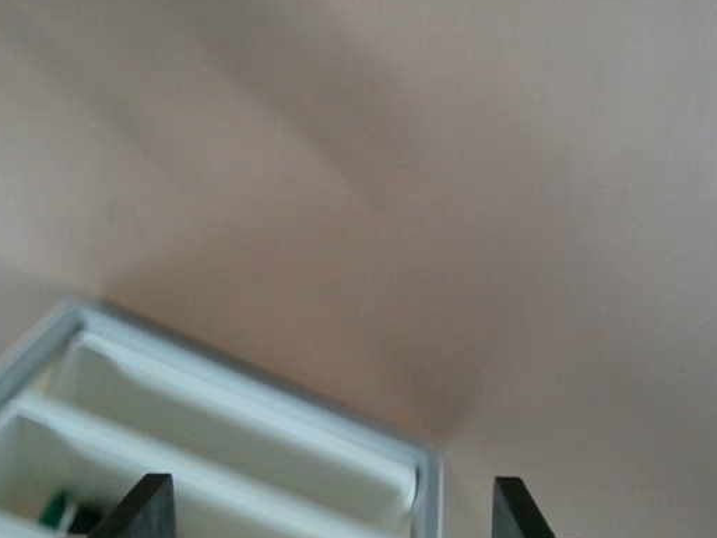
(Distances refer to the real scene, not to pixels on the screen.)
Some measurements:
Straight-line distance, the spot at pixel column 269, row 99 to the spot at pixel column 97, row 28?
9.3 cm
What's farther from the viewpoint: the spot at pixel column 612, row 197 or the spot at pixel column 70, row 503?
the spot at pixel column 70, row 503
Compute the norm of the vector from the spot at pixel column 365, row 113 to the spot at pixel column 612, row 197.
13.3 cm
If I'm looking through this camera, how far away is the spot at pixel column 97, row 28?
28.2 cm
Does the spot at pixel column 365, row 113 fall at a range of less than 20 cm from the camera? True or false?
false
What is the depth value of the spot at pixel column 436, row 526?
34.1 cm
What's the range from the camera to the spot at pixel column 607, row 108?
25.5 cm
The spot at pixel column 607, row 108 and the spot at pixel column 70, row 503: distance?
38.0 cm
